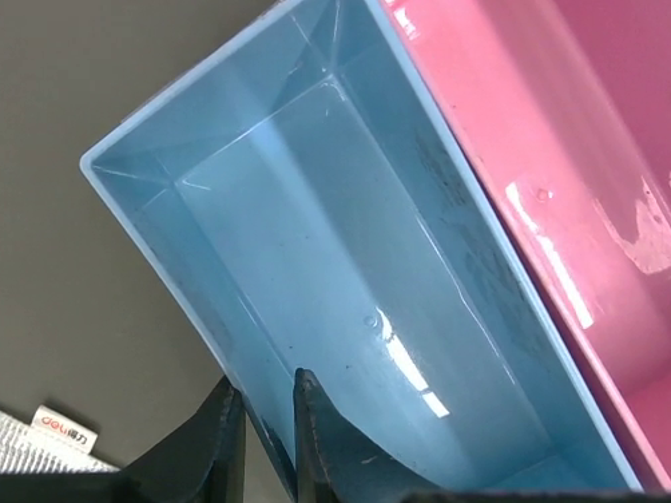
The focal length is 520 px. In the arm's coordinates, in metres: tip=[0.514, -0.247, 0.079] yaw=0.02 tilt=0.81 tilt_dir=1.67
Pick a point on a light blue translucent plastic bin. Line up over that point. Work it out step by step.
Light blue translucent plastic bin: pixel (294, 187)
Where the gripper would land: (272, 381)
Offset right in the image ≈ 0.005 m
Offset up in the image ≈ 0.063 m
Image right, in the arm's axes = (cos(yaw), sin(yaw)) = (cos(0.02), sin(0.02)) = (1.000, 0.020)
Image up, in the arm's axes = (-sin(yaw), cos(yaw)) = (-0.020, 1.000)
Move = offset right × image right + offset up × image up = 0.005 × (1.000, 0.020) + 0.063 × (-0.020, 1.000) = (0.004, 0.063) m
Target = tip + move = (0.514, -0.247) + (0.004, 0.063) = (0.518, -0.184) m
Length of the move = √(0.004² + 0.063²) = 0.063 m
Lined up to begin with (within 0.02 m)? 0.063 ≥ 0.02, so no
